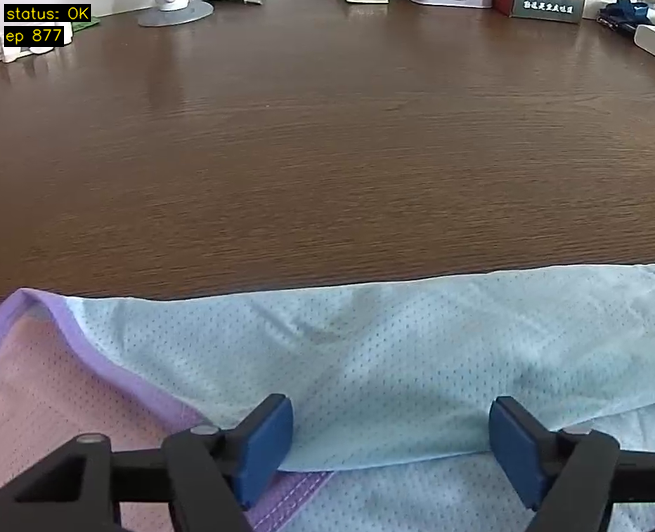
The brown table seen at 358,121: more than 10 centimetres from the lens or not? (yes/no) Yes.
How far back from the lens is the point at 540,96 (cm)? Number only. 37.2
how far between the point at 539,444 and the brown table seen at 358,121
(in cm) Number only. 26.3
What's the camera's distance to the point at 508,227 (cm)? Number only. 24.9
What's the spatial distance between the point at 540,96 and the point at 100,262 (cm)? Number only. 33.2
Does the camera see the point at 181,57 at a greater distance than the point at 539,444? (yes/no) Yes.
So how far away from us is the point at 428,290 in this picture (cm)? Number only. 19.1
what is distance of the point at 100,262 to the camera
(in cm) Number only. 23.2
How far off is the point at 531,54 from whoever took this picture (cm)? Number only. 44.4
